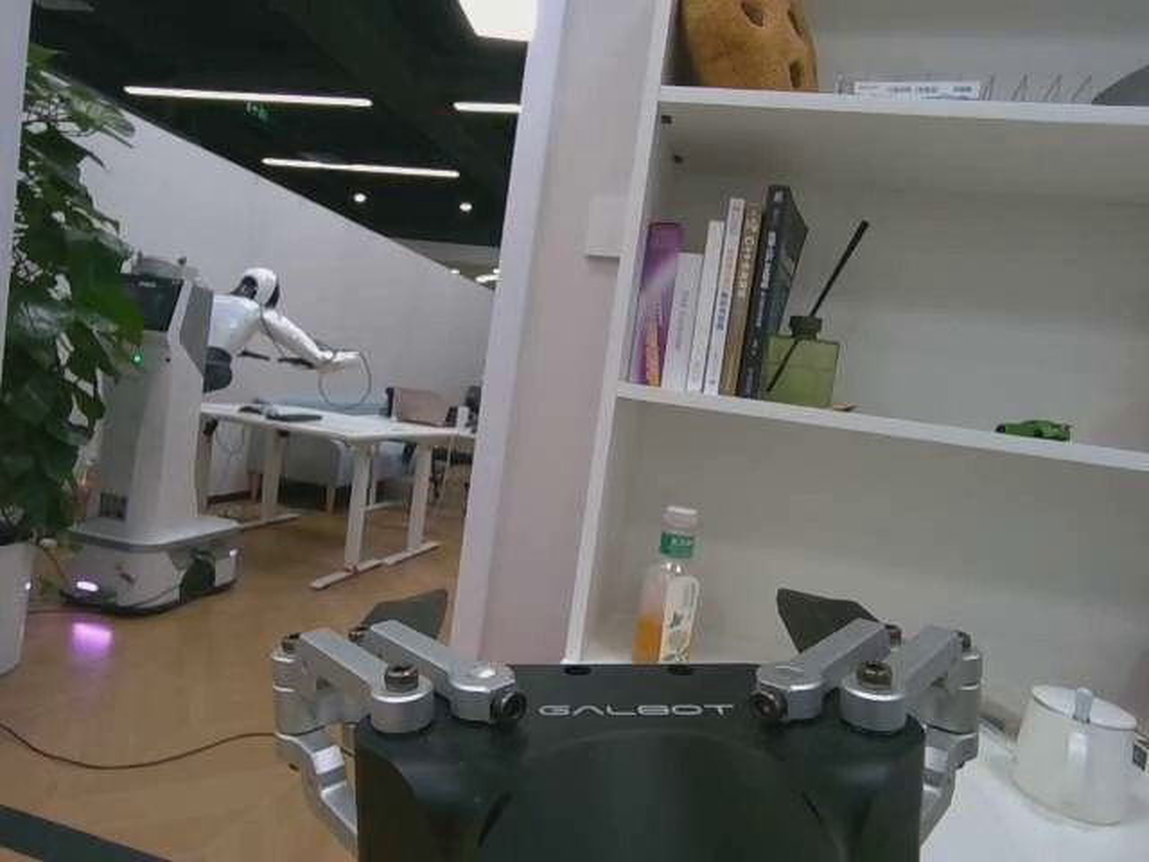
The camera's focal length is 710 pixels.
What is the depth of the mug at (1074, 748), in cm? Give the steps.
Physical size ≈ 11.5 cm
Edges: (1065, 815), (1082, 689)
Size in the image = √((1082 − 1065)² + (815 − 689)²) = 127 px
Distance from the camera = focal length × physical size / size in the image = 710 × 11.5 / 127 = 64.3 cm
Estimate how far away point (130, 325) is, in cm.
219.9
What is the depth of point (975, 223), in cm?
95.3
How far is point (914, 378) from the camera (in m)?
0.980
